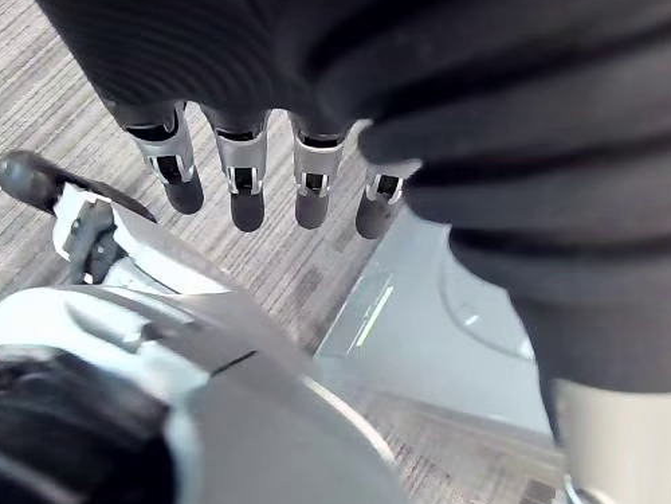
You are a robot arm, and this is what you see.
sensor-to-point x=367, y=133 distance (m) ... 0.075
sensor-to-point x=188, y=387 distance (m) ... 0.110
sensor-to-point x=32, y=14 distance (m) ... 0.550
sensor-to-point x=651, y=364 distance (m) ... 0.063
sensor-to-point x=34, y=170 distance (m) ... 0.403
